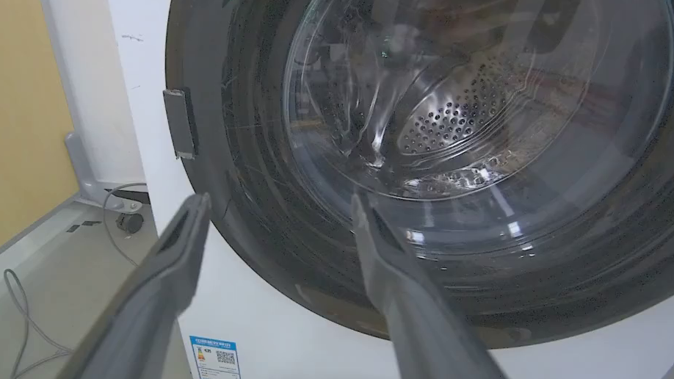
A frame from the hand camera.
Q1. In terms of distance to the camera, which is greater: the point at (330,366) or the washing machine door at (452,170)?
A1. The point at (330,366)

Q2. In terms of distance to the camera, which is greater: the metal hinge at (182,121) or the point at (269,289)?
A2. The point at (269,289)

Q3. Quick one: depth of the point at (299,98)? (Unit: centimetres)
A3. 34 centimetres

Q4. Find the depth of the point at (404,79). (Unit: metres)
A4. 0.35 metres

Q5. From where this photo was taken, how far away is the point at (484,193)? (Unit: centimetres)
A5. 40 centimetres

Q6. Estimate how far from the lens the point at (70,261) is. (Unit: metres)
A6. 0.81 metres

